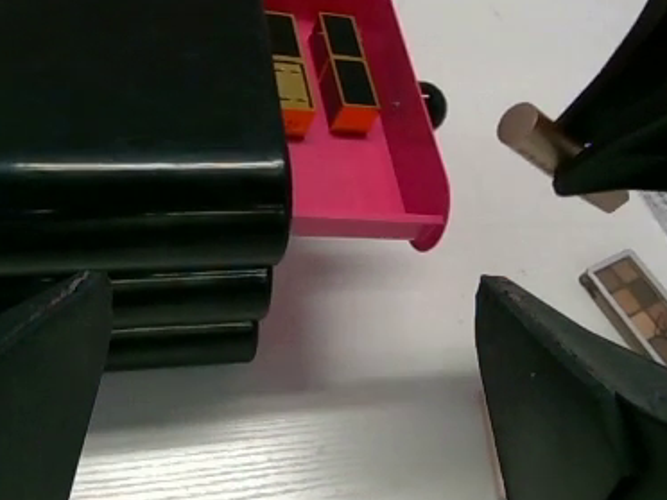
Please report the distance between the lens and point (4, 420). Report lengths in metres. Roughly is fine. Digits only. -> 0.10
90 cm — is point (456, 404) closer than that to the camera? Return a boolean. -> true
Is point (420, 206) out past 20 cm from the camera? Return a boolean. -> true
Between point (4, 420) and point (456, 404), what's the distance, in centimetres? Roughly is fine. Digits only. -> 39
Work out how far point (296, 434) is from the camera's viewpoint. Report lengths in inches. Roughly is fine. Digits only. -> 17
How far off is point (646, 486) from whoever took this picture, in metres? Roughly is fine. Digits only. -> 0.07
